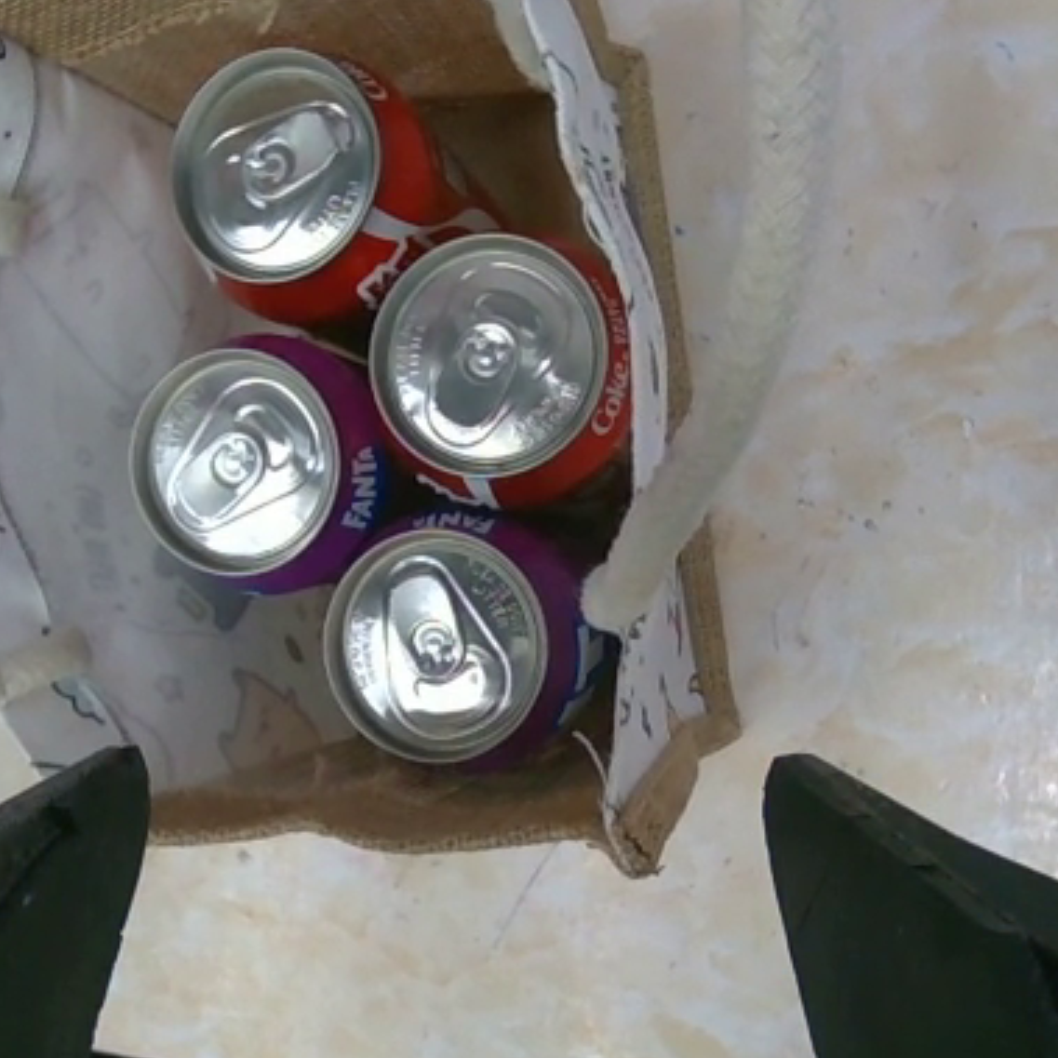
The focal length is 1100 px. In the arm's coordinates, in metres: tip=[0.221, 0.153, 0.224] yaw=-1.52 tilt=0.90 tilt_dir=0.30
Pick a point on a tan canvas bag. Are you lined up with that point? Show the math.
Tan canvas bag: pixel (403, 799)
Where the gripper would land if lowered straight down: (611, 706)
Offset right in the picture ≈ -0.038 m
Offset up in the picture ≈ -0.019 m
Picture right, in the arm's axes = (cos(yaw), sin(yaw)) = (cos(-1.52), sin(-1.52)) = (0.051, -0.999)
Picture up, in the arm's axes = (-sin(yaw), cos(yaw)) = (0.999, 0.051)
Move = offset right × picture right + offset up × picture up = -0.038 × (0.051, -0.999) + (-0.019) × (0.999, 0.051) = (-0.021, 0.037) m
New position = tip + move = (0.221, 0.153) + (-0.021, 0.037) = (0.200, 0.190) m
Length of the move = √((-0.021)² + 0.037²) = 0.043 m
Lined up (within 0.02 m)? 0.043 ≥ 0.02, so no
